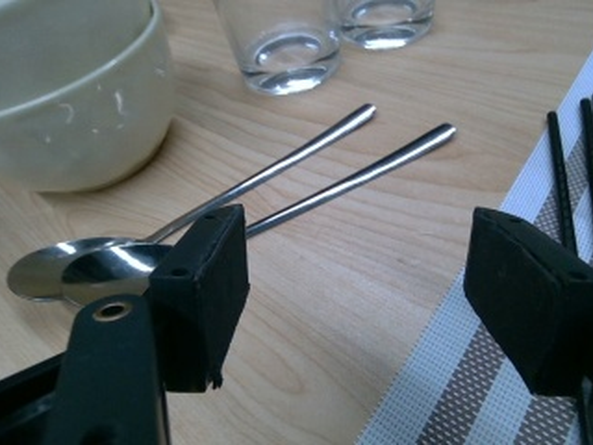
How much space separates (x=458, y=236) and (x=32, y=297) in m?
0.167

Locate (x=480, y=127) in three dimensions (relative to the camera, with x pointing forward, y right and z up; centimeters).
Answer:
(19.5, 9.2, 4.8)

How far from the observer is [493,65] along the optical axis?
0.224m

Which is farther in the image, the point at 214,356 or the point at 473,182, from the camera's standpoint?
the point at 473,182

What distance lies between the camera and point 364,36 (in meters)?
0.253

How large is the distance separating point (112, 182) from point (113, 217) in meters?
0.021

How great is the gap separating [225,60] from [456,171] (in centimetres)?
18.5

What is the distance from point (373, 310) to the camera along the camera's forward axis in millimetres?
147

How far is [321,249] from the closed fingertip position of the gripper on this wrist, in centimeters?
5.7

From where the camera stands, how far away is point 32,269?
0.553ft

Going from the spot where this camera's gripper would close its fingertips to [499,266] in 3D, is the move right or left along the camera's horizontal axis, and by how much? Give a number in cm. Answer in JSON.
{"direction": "right", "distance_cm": 2.6}

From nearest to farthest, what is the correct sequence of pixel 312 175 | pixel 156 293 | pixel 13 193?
pixel 156 293 < pixel 312 175 < pixel 13 193

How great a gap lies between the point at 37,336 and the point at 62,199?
0.081 m

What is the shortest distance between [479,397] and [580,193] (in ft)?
0.321

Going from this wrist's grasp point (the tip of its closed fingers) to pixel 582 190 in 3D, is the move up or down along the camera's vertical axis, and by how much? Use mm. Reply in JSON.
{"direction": "up", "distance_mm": 20}

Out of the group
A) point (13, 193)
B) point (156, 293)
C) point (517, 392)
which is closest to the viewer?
point (156, 293)

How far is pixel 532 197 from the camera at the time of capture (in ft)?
0.533

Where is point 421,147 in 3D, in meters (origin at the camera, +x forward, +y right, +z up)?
(0.192, 0.061, 0.037)

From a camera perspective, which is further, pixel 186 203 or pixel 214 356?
pixel 186 203

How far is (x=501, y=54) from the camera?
0.229m

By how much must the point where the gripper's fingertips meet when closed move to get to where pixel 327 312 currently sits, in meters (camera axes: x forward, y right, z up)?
(0.039, -0.005, -0.027)

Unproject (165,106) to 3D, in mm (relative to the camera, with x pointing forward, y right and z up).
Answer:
(211, -67, 59)

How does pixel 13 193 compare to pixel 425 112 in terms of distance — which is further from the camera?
pixel 13 193

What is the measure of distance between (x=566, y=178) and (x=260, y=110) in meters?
0.162

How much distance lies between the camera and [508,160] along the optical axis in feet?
0.585

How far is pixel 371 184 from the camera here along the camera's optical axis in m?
0.185

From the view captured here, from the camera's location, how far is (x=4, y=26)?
141mm
